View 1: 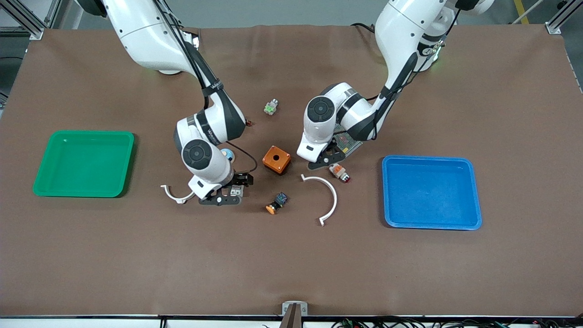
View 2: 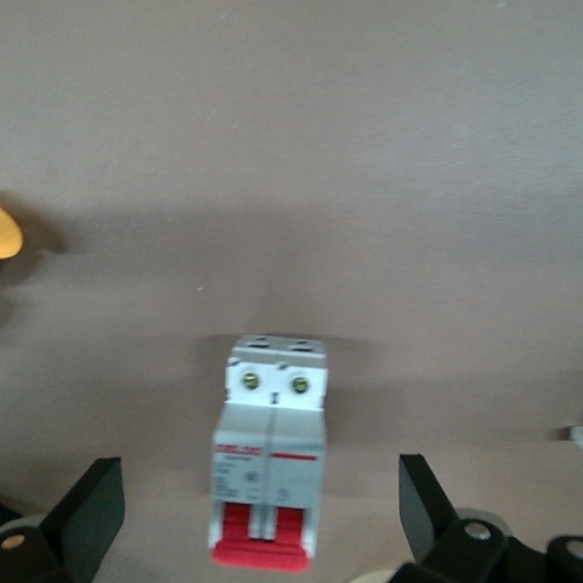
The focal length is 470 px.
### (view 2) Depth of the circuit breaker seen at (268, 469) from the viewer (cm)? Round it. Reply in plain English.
Somewhere near 15 centimeters.

